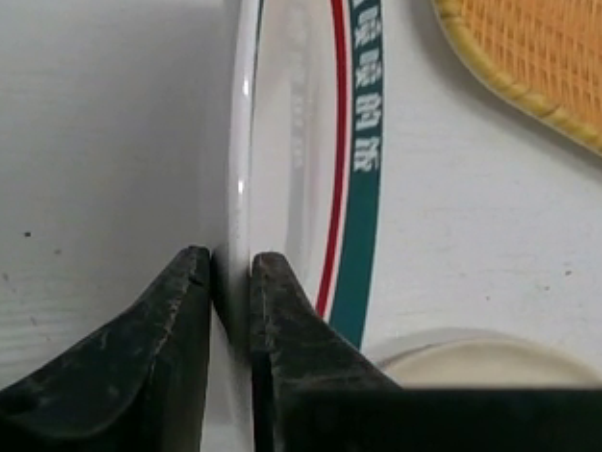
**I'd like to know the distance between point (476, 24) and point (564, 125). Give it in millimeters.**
62 mm

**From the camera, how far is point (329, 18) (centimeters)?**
23.8 cm

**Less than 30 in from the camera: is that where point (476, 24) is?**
Yep

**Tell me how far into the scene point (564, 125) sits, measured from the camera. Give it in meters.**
0.350 m

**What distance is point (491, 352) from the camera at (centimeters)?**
32.1 cm

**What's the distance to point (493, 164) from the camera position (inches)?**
14.2 in

